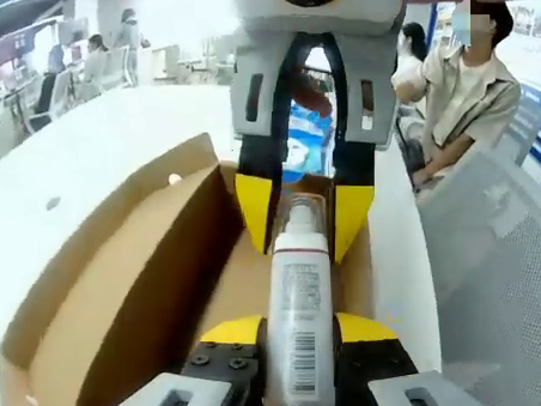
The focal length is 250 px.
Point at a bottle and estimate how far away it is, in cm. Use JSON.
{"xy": [299, 321], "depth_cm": 9.4}
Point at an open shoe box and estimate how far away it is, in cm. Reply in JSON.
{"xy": [123, 303], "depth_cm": 12.3}
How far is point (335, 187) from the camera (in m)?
0.13
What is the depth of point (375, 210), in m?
0.38
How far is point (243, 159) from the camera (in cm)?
13.2
